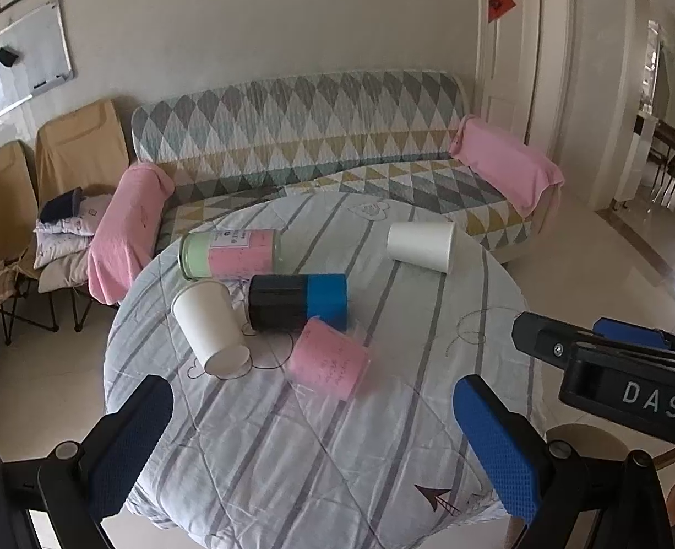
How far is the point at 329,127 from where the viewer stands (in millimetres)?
1379

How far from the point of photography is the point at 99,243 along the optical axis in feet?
2.61

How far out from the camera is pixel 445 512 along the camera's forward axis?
9.39 inches

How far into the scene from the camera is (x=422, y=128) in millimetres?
1492

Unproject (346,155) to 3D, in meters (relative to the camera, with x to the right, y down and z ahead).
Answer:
(0.043, -0.531, 1.449)

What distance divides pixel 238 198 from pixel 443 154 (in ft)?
3.33

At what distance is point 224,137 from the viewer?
1.27 meters

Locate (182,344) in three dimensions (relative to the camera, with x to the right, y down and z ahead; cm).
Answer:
(-18.4, 8.4, 37.0)

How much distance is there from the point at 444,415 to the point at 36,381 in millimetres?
1657

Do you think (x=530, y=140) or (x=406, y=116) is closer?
(x=406, y=116)

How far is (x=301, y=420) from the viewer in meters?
0.30

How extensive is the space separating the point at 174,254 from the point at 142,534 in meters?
0.92

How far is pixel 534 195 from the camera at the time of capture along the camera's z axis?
1184 millimetres

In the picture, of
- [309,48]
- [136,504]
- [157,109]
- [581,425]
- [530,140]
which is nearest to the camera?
[136,504]

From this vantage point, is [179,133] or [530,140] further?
[530,140]

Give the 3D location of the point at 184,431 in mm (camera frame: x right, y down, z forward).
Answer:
(-152, 159, 289)

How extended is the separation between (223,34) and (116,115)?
1.950 feet

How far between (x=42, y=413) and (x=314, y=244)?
55.08 inches

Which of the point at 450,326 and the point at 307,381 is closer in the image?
the point at 307,381

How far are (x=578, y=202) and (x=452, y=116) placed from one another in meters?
1.46

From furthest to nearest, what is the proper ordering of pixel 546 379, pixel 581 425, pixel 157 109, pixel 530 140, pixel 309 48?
1. pixel 530 140
2. pixel 309 48
3. pixel 157 109
4. pixel 546 379
5. pixel 581 425

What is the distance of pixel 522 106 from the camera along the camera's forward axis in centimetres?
222.7

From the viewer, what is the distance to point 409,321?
15.65 inches
